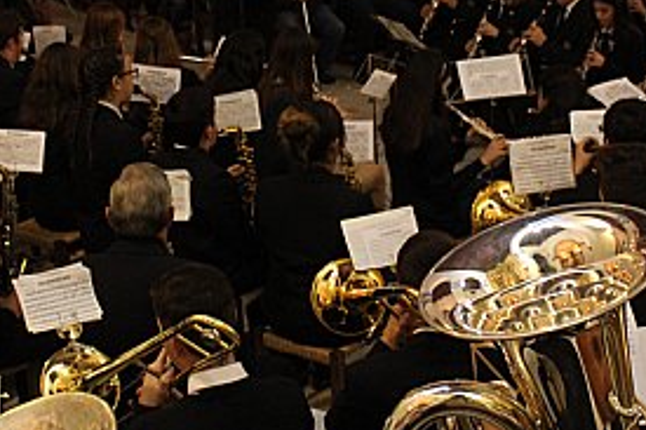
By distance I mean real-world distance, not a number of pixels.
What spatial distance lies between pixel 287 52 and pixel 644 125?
6.61 feet

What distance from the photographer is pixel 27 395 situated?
18.1 ft

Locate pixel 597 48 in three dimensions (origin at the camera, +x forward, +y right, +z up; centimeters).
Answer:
(756, 163, 99)

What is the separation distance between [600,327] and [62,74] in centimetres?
423

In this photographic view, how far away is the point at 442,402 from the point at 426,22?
7.27 meters

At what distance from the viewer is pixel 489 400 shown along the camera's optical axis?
2.45 metres

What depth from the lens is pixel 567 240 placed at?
292 cm

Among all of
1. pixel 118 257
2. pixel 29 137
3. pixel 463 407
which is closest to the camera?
pixel 463 407

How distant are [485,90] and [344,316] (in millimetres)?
2562

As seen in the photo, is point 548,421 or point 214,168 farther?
point 214,168

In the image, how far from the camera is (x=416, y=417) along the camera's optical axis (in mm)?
2483

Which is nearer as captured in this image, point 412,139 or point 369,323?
point 369,323

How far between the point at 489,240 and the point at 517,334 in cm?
42

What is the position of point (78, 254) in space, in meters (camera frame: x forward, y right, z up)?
(6.27, -1.18, -0.19)

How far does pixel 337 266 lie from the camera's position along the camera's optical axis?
4254 millimetres

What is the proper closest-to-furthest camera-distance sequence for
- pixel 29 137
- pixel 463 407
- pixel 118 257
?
pixel 463 407 < pixel 118 257 < pixel 29 137

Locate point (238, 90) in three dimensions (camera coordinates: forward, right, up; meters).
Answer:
(6.37, -0.42, 0.62)

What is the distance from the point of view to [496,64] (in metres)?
6.64

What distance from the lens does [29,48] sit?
8837mm

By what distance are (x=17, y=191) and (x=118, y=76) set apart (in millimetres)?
1231

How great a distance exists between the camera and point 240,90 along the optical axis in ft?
20.7

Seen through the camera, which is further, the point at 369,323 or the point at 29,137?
the point at 29,137

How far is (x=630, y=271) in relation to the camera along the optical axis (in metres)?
2.73
